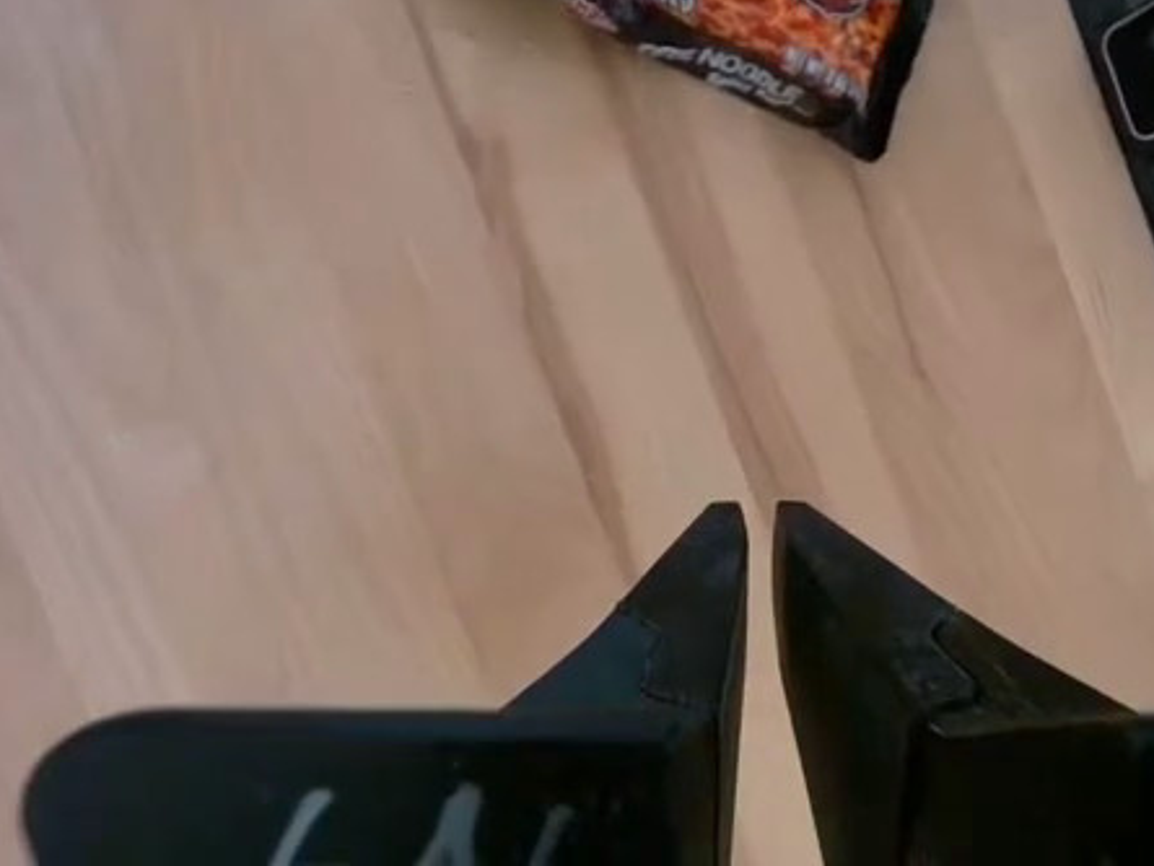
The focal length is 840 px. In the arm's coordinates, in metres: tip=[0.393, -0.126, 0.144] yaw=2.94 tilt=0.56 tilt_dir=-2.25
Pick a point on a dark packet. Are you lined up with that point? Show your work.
Dark packet: at (709, 9)
Where the gripper would land: (590, 539)
Error right in the image ≈ 0.025 m
Error up in the image ≈ 0.148 m
Image right, in the arm's axes = (cos(yaw), sin(yaw)) = (cos(2.94), sin(2.94)) = (-0.980, 0.200)
Image up, in the arm's axes = (-sin(yaw), cos(yaw)) = (-0.200, -0.980)
Move = error right × image right + error up × image up = 0.025 × (-0.980, 0.200) + 0.148 × (-0.200, -0.980) = (-0.054, -0.140) m
Target = tip + move = (0.393, -0.126) + (-0.054, -0.140) = (0.339, -0.266) m
Length of the move = √((-0.054)² + (-0.140)²) = 0.150 m
Lined up (within 0.02 m)? 0.150 ≥ 0.02, so no
